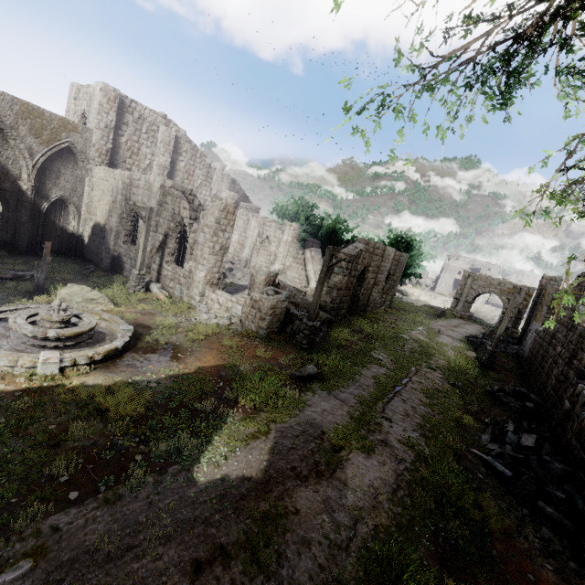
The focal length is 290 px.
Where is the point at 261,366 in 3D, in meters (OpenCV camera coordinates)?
(-1.13, 2.72, 10.80)

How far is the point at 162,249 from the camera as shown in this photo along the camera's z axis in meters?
18.1

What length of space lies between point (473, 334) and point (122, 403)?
2999 cm

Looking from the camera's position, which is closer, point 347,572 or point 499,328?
point 347,572

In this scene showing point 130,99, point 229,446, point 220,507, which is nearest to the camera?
point 220,507

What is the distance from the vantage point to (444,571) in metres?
5.14

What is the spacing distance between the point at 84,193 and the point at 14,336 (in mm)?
19587

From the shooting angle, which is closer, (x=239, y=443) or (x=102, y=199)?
(x=239, y=443)

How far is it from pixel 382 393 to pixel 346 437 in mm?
3660

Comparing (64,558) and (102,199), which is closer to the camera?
(64,558)

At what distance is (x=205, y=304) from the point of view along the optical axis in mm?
14820

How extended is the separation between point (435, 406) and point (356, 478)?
5.81m

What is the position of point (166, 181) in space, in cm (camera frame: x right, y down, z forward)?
(-757, -669, 1762)

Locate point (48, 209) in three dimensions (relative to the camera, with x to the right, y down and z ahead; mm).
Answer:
(-18101, -6147, 21734)

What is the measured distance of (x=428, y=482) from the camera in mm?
7094

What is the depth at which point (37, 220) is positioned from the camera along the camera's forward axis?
2122 cm

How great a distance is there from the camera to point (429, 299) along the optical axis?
214ft

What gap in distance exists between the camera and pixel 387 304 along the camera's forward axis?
96.0ft

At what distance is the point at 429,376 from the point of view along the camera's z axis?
14.0 metres

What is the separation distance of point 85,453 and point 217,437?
251 cm

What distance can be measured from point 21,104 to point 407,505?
28.3 m

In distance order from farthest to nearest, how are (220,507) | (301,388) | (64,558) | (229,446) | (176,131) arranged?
(176,131), (301,388), (229,446), (220,507), (64,558)

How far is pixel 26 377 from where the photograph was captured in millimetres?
7109
